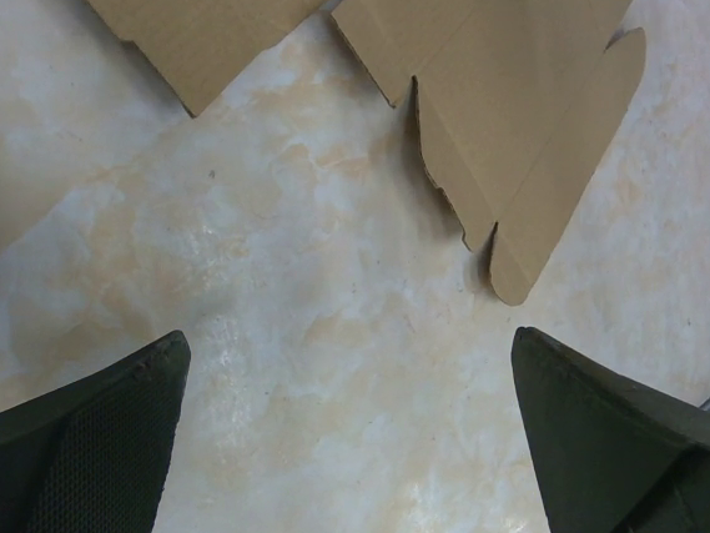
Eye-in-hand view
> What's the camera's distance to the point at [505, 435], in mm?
303 mm.
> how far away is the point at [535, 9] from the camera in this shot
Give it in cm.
I'd estimate 30.5 cm.
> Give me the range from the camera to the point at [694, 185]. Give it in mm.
Roughly 476 mm.
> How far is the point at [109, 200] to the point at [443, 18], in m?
About 0.178 m, straight-line.
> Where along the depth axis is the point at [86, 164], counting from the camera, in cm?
Estimated at 16.4 cm.
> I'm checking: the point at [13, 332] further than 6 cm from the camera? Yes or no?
yes
